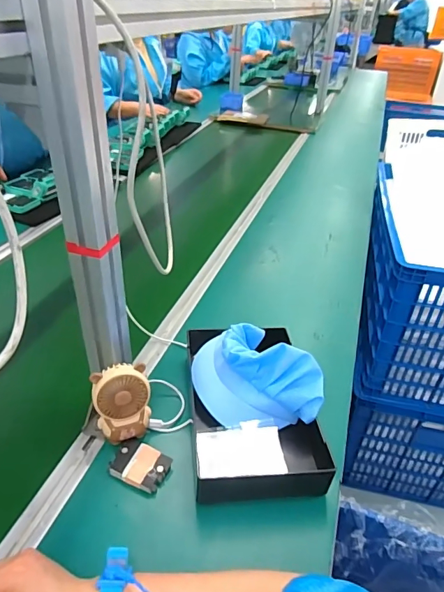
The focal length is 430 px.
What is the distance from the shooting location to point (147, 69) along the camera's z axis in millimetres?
2365

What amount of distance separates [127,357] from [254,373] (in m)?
0.179

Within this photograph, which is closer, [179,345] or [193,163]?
[179,345]

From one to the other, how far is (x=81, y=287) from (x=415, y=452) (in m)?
1.194

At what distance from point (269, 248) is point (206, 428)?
0.610 m

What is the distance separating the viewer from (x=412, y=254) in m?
1.778

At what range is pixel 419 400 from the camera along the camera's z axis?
1187mm

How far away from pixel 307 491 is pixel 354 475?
98.1 centimetres

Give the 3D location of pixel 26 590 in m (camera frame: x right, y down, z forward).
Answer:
(-0.168, 0.253, 0.370)

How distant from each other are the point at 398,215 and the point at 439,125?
57.5 centimetres

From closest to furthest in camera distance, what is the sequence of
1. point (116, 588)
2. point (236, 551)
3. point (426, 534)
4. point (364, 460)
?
point (116, 588) < point (236, 551) < point (426, 534) < point (364, 460)

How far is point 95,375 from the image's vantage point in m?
0.531

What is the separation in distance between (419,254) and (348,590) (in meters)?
1.610

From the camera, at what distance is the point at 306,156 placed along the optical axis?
2.158 metres

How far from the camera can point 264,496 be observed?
540 mm

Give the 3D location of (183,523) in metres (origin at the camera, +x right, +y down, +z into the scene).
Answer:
(-0.044, 0.265, 0.500)

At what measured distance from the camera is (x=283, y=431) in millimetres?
596

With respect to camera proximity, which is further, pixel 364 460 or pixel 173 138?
pixel 173 138

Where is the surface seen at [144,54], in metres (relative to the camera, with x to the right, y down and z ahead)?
(-0.411, -1.288, 2.288)

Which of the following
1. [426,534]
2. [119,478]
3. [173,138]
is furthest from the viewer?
[173,138]

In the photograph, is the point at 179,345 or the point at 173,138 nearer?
the point at 179,345

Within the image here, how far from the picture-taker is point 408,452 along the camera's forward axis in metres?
1.304

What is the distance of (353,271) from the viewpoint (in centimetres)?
99.0
